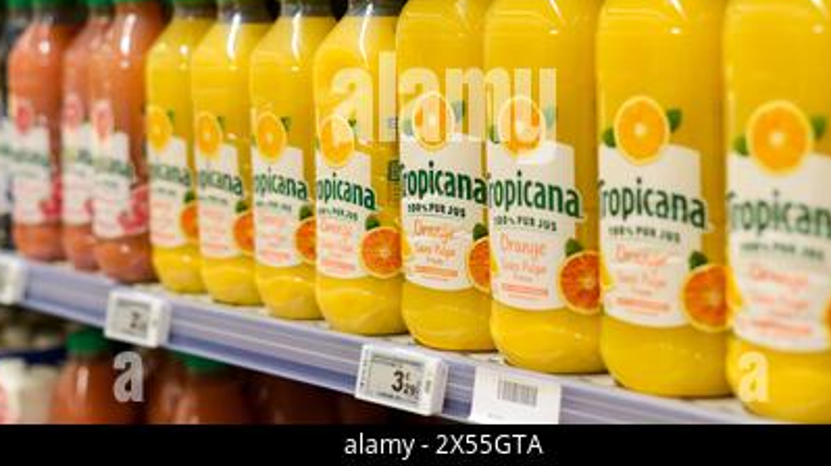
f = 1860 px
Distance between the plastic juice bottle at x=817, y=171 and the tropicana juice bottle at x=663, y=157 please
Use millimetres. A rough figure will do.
88
